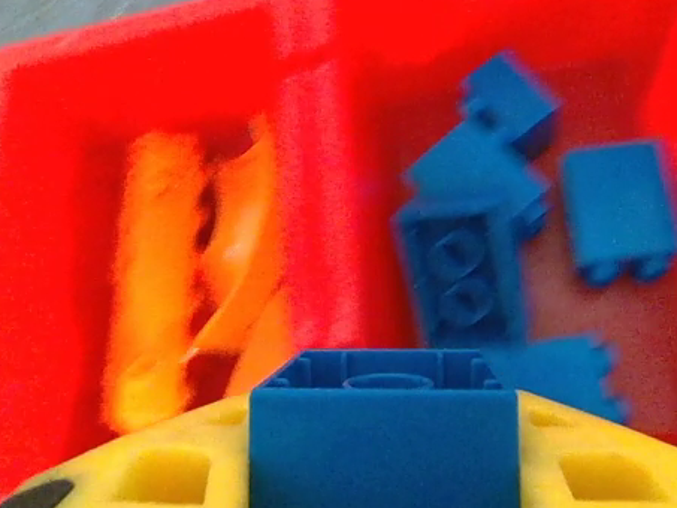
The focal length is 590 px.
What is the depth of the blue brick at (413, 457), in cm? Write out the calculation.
True span: about 3.1 cm
Edges: (248, 457), (519, 457)
Span in the image = 519 - 248 = 271 px
Depth = focal length * true span / span in the image = 590 * 3.1 / 271 = 6.7 cm
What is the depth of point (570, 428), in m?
0.08
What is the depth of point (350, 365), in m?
0.09
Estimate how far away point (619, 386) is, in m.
0.20
